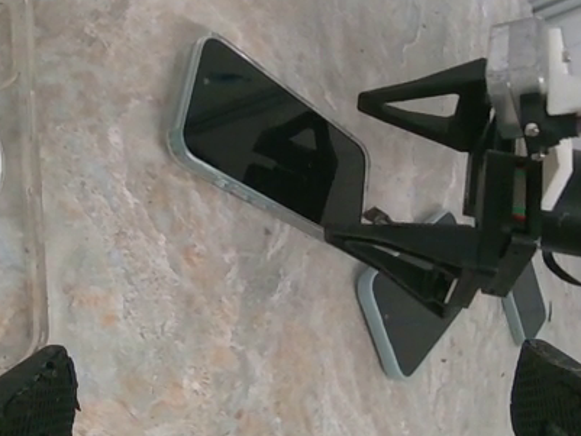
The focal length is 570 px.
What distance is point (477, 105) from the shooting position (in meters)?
0.326

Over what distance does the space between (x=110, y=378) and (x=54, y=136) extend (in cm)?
10.0

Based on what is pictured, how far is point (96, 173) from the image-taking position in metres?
0.240

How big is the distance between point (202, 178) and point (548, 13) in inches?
29.44

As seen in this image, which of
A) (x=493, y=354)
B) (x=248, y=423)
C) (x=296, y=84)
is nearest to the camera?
(x=248, y=423)

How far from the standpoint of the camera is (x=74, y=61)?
24.1cm

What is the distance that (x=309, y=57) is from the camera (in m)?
0.370

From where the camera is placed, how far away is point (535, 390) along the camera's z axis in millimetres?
89

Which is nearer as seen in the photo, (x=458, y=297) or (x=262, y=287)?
(x=458, y=297)

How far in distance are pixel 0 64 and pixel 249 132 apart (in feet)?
0.403

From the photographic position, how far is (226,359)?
0.276m

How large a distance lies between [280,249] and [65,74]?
144mm

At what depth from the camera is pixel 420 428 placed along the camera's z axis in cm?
38.8

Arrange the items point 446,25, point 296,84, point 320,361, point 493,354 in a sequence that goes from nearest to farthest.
point 320,361, point 296,84, point 493,354, point 446,25

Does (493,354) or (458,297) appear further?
(493,354)

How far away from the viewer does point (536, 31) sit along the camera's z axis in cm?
23.8

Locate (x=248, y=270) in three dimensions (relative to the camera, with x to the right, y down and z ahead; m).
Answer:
(-0.022, 0.027, 0.297)

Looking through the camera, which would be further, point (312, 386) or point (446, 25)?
point (446, 25)

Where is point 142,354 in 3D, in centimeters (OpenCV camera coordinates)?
(-6.2, 5.7, 24.3)

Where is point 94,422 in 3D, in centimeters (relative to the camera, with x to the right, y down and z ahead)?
(-7.5, 7.8, 22.3)

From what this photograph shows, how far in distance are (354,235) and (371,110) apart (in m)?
0.099

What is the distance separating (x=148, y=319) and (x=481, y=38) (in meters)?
0.522

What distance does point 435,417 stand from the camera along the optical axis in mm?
403
